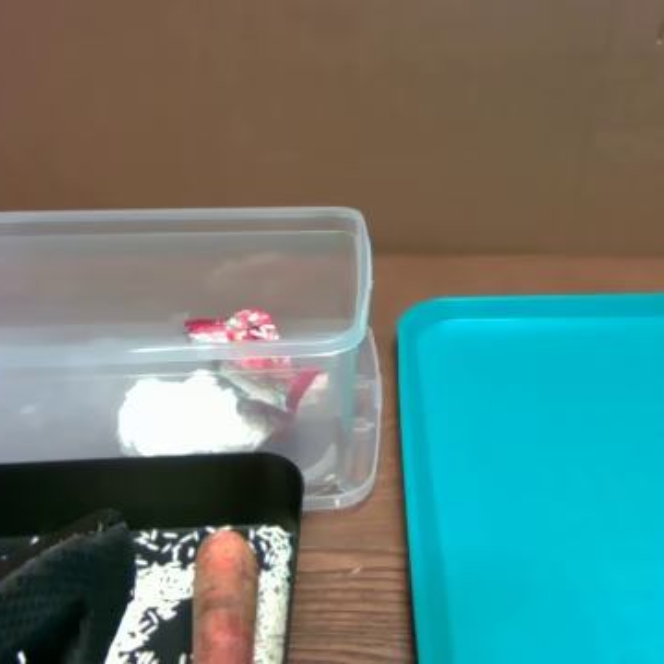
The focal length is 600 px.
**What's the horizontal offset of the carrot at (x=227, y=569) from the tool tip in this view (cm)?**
8.1 centimeters to the left.

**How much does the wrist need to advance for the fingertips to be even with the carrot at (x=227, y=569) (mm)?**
111 millimeters.

